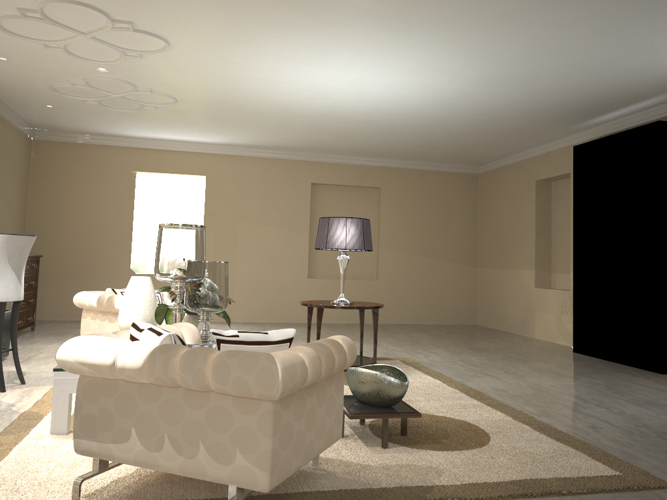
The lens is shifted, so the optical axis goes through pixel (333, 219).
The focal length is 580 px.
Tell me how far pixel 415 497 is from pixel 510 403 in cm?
173

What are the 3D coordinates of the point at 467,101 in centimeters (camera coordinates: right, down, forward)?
(124, -109, 536)

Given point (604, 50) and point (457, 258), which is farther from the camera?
point (457, 258)

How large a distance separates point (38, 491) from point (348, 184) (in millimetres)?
6506

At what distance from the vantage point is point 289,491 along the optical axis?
2.03 metres

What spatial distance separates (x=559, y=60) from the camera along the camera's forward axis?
4.22 m

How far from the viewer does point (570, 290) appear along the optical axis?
6.43 metres

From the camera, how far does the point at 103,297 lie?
4143 millimetres

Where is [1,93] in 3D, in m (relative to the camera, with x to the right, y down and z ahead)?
(-3.28, -1.24, 5.71)

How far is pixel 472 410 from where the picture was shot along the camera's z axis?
331 cm

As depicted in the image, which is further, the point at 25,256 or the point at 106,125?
the point at 106,125

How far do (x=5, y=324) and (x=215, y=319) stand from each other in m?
3.46

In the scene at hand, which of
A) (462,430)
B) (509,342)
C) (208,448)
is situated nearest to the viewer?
(208,448)

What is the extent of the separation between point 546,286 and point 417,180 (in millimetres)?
2389

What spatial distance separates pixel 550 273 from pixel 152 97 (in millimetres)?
5077

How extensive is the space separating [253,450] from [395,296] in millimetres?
6688

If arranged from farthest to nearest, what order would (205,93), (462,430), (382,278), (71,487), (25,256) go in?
(382,278) → (205,93) → (25,256) → (462,430) → (71,487)

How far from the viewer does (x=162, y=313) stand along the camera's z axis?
3.70m

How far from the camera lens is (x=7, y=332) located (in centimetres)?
444

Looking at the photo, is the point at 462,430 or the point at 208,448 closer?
the point at 208,448

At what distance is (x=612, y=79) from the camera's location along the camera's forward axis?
15.1 feet

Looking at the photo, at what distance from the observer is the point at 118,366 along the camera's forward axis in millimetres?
1825

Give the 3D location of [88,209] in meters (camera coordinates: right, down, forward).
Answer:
(-3.14, -0.13, 7.40)
